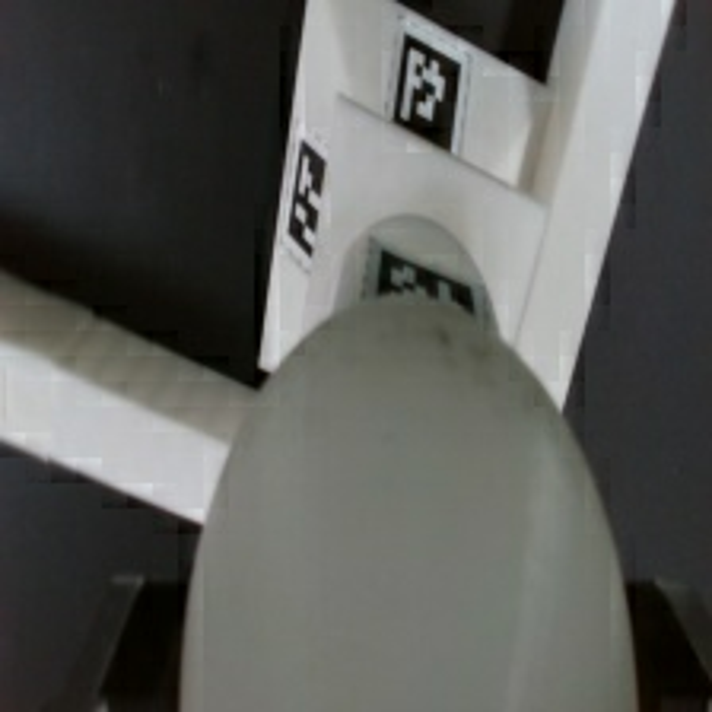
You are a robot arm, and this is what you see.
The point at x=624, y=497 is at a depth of 22 cm.
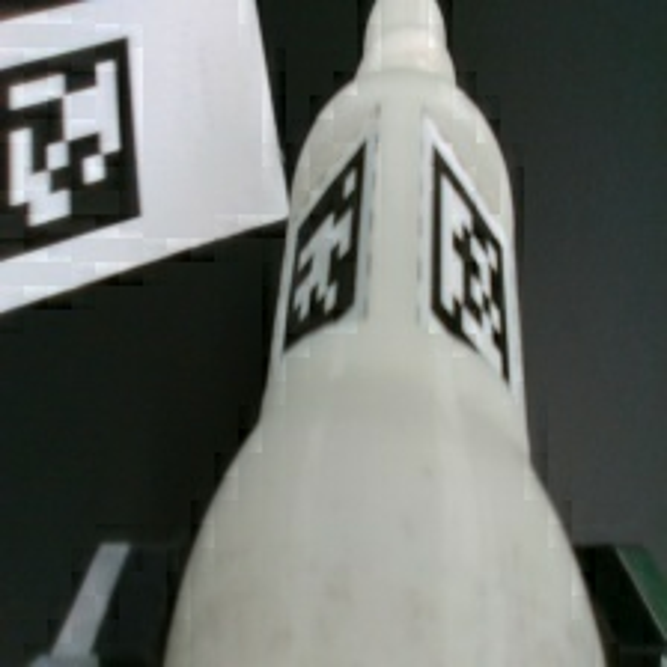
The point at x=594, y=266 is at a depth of 18 cm.
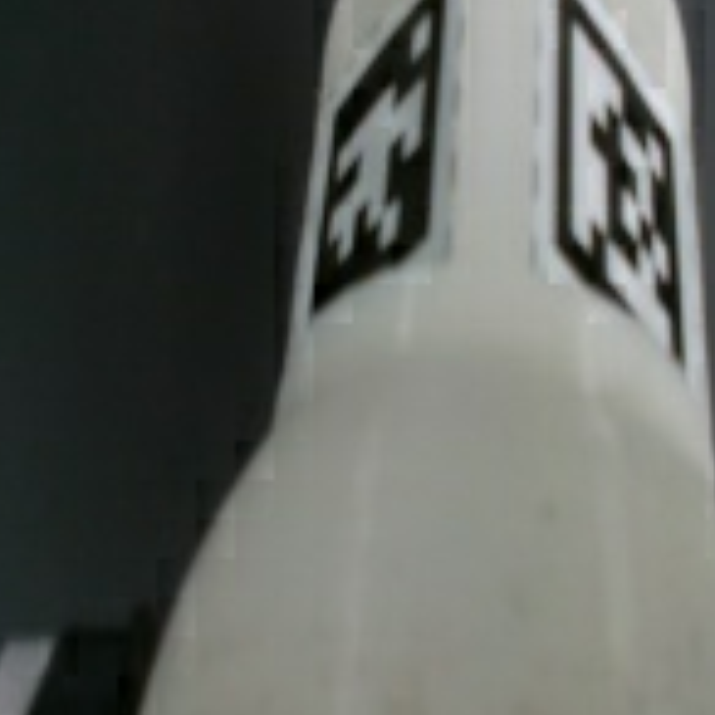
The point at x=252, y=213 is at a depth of 17 cm.
